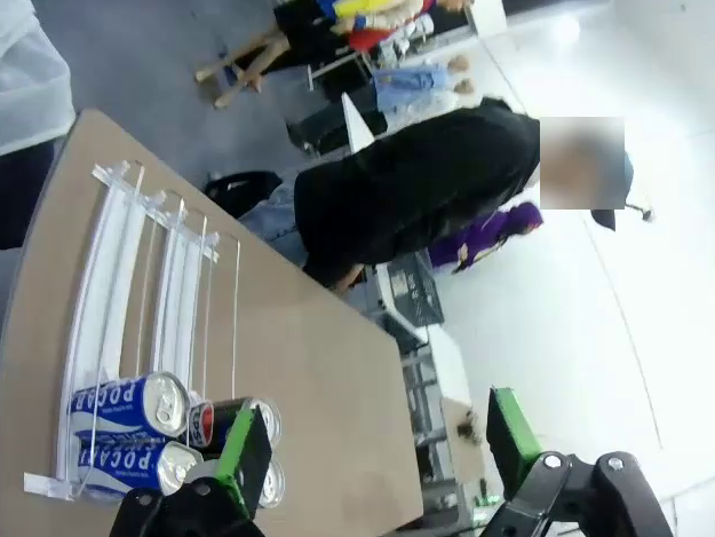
Depth of the surface at x=452, y=506 from the viewer (feet)? Roughly is fine. Just the number. Answer: 9
What's the distance to the surface at x=486, y=313 from the camera position (feet)? Roughly is fine. Just the number. Answer: 16
At what distance from the camera does the surface at x=577, y=228 appear (feet)? Roughly is fine. Just the number. Answer: 16
Does the camera see the surface at x=72, y=478 from a shorter distance than the surface at x=474, y=332? Answer yes or no. Answer: Yes
Tell me which of the surface at x=284, y=231 and the surface at x=48, y=301 is more distant from the lens. Answer: surface at x=284, y=231
Length of the straight line joining the surface at x=486, y=313 and the surface at x=72, y=478 (feet)? Roughly is fine. Just the number. Answer: 17
